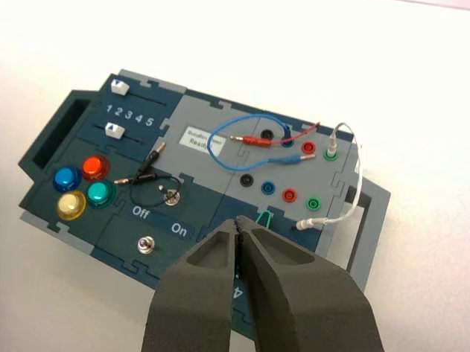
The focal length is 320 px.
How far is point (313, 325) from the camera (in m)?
0.070
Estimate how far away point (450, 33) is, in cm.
46.0
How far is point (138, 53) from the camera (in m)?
0.539
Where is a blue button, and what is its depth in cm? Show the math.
Pixel: (67, 178)
Opposite edges: (54, 179), (80, 179)
Span in pixels = 80 − 54 = 26 px
Actual span ≈ 2.9 cm
Depth = focal length × actual span / span in pixels = 320 × 2.9 / 26 = 35.7 cm
